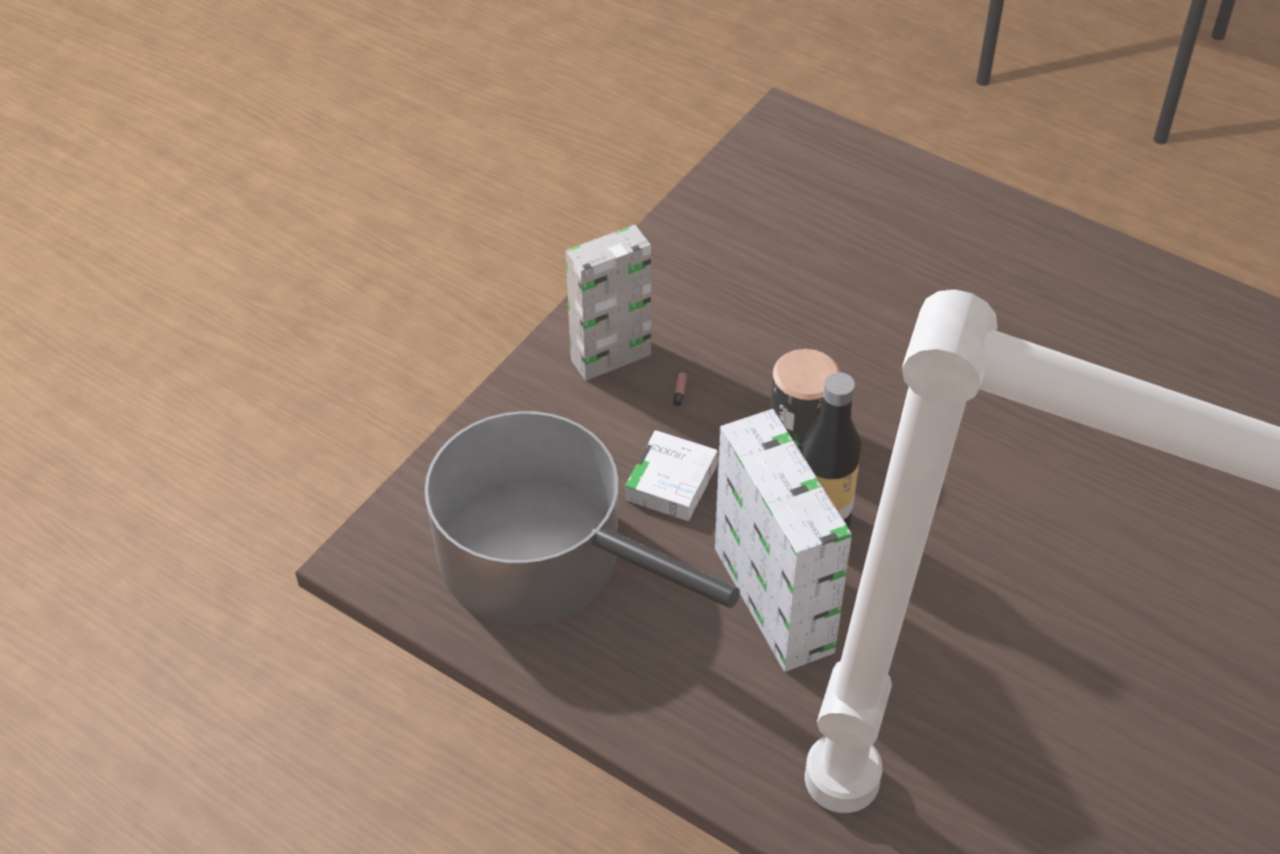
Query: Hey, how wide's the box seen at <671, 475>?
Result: Roughly 0.08 m
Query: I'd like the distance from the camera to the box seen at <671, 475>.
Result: Roughly 1.97 m
